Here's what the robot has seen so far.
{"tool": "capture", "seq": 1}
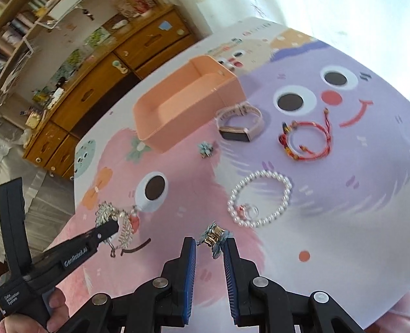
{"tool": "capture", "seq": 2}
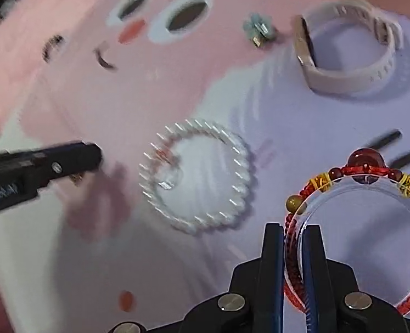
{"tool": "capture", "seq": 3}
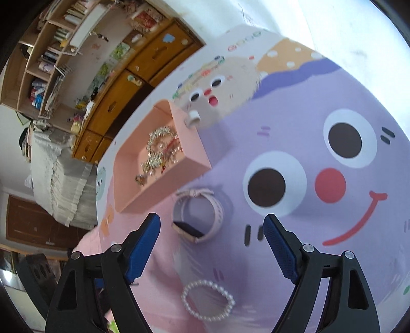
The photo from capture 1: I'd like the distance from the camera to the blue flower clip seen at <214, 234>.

It's 5.1 inches away.

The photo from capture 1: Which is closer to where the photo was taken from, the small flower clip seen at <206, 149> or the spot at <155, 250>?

The spot at <155, 250> is nearer.

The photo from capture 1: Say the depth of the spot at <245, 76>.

Looks like 13.3 inches.

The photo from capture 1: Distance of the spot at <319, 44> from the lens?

The spot at <319, 44> sits about 12.4 inches away.

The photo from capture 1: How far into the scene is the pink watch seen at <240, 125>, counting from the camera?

Around 11.3 inches.

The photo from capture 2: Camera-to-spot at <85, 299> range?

It's roughly 7.8 inches from the lens.

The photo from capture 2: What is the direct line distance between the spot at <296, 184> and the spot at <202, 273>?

It's about 2.6 inches.

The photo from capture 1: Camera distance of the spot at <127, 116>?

17.1 inches, roughly.

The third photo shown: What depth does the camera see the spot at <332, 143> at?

Its depth is about 5.9 inches.

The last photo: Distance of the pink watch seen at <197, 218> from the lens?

Somewhere near 9.3 inches.

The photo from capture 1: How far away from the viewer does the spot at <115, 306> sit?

2.2 inches from the camera.

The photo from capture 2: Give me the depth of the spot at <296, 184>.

Roughly 6.8 inches from the viewpoint.

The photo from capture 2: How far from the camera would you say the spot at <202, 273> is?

Somewhere near 6.8 inches.

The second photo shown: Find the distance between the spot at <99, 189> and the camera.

Depth: 9.3 inches.

